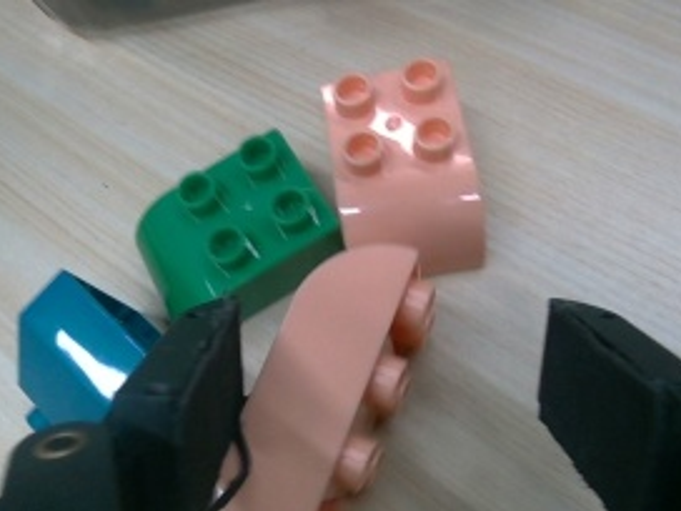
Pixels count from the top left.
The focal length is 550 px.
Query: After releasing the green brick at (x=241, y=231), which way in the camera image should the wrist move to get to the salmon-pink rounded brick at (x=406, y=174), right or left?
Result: Right.
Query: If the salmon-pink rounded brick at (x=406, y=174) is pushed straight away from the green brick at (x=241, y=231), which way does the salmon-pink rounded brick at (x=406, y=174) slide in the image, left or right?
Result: Right.
